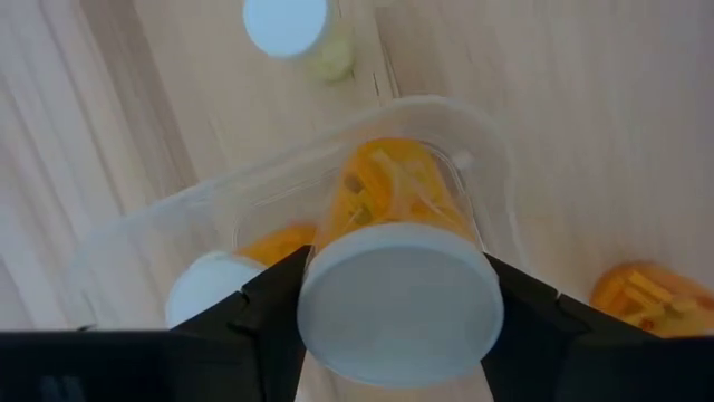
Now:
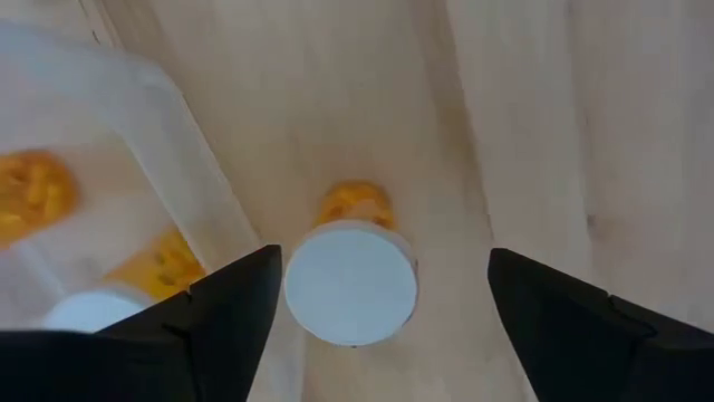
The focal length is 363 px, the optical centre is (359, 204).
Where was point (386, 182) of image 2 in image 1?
[676, 262]
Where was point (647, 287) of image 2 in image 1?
out of view
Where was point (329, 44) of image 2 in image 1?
[625, 118]
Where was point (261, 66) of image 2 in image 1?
[547, 141]
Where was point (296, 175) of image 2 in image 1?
[569, 253]
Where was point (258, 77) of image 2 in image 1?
[541, 152]
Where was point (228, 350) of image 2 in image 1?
on the gripper
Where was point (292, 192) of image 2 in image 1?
[562, 271]
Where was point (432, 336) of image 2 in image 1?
out of view
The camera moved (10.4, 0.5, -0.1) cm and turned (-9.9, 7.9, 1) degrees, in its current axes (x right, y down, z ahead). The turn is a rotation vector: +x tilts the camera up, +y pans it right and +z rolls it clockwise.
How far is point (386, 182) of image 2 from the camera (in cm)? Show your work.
Match in image 1: (676, 262)
Lens distortion: small
Without the rotation = (676, 262) rotated by (9.9, -7.9, -1) degrees = (595, 192)
Shift in x = 595 - 386 = 209 px
Pixels from centre = 595 - 359 = 236 px
Depth = (focal length * move right - pixels from centre * move ahead) / shift = (363 * 10.4 - 236 * (-0.1)) / 209 = (3775.2 - (-23.6)) / 209 = 3798.8 / 209 = 18.2 cm
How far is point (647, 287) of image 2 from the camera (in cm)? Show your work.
Match in image 1: out of view, so can't triangulate
Estimated depth ≈ 20.0 cm
